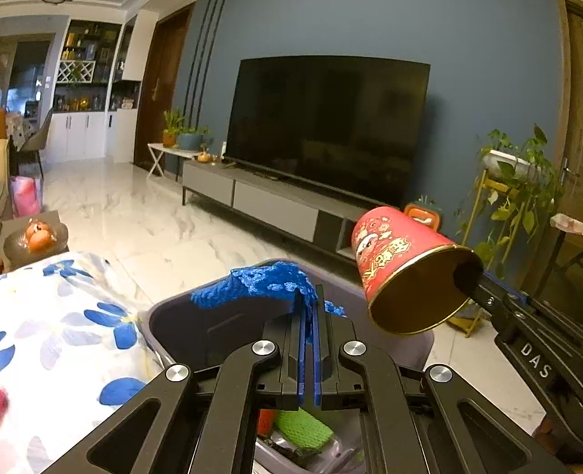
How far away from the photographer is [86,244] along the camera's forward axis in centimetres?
142.0

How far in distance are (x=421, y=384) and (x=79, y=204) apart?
2.722 metres

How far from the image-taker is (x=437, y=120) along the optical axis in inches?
52.44

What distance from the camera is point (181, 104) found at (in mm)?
2745

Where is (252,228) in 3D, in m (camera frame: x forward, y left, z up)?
(2.050, 0.292, 0.064)

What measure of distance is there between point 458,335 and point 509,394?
44.7cm

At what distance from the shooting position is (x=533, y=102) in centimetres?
94.3

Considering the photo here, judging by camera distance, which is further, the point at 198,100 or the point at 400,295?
the point at 198,100

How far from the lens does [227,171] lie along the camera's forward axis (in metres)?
1.980

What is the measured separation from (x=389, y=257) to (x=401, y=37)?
5.963 feet

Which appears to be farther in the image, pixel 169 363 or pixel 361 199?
pixel 361 199

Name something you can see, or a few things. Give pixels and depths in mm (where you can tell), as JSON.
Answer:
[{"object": "flowered cloth", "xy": [41, 346]}, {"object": "blue foam net", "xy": [263, 287]}, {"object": "grey bin", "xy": [204, 323], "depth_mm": 295}, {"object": "red can", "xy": [399, 260], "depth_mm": 141}]

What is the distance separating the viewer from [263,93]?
1813 mm

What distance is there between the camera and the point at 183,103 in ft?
8.922

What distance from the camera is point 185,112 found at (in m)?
2.717

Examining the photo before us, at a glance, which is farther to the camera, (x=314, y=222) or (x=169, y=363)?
(x=314, y=222)

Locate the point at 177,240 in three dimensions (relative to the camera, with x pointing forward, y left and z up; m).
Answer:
(1.696, 0.743, -0.024)

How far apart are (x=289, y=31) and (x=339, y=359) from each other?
235.2 cm
